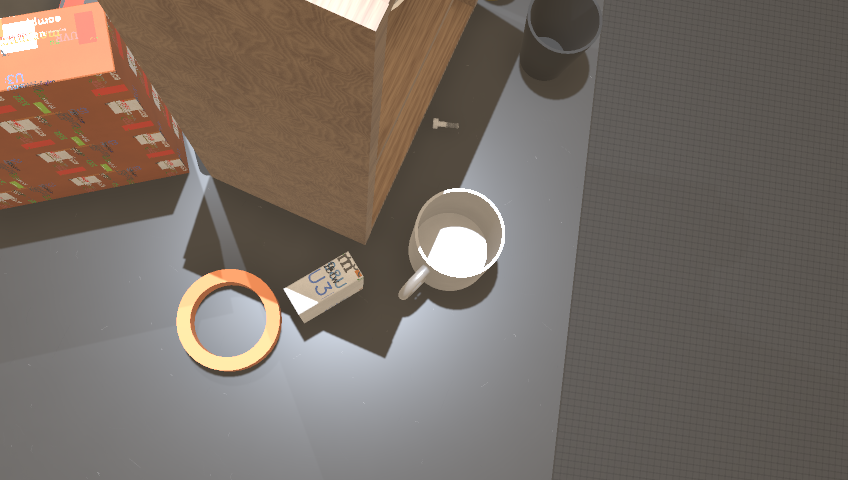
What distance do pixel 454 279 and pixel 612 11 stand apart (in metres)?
1.263

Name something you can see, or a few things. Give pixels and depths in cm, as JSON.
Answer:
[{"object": "mug", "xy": [454, 241], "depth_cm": 89.8}]

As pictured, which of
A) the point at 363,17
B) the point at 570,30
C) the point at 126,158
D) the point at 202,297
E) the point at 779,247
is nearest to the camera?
the point at 363,17

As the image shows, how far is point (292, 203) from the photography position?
0.844m

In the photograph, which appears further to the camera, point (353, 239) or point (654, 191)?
point (654, 191)

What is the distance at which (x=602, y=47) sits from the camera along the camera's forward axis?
1.858 metres

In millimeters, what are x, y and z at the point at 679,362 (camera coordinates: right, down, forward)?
(530, 254, 1737)

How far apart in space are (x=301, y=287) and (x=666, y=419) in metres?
1.152

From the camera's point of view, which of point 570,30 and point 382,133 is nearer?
point 382,133

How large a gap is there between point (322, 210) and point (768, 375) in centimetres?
127.9

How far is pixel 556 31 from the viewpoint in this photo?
93.6 centimetres

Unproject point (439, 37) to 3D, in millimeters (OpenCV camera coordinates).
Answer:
(17, -225, 929)

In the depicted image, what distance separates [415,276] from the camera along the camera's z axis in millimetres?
805

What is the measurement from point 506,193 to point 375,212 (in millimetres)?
147

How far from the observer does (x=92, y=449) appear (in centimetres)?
83.3

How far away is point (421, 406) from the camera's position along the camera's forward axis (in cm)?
86.6

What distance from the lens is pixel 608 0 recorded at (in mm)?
1880

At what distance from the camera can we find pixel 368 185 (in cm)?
65.0
